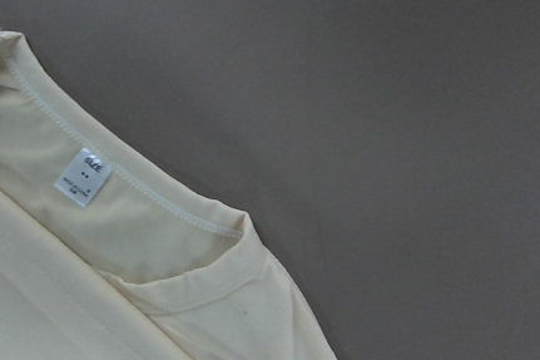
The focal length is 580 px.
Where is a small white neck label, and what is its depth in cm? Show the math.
Pixel: (85, 174)
Edge pixels: (69, 196), (98, 157)
Span in the image = √((98 − 69)² + (196 − 157)²) = 49 px
Physical span ≈ 2.6 cm
Distance = focal length × physical span ÷ span in the image = 580 × 2.6 ÷ 49 = 30.8 cm
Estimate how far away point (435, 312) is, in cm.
28.9
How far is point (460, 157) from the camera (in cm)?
28.4
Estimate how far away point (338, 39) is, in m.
0.29
